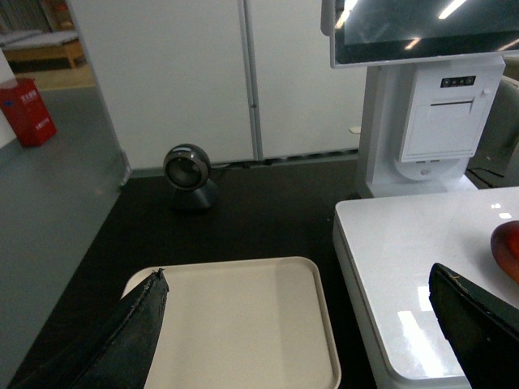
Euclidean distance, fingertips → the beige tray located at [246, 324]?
Close to 38.4 cm.
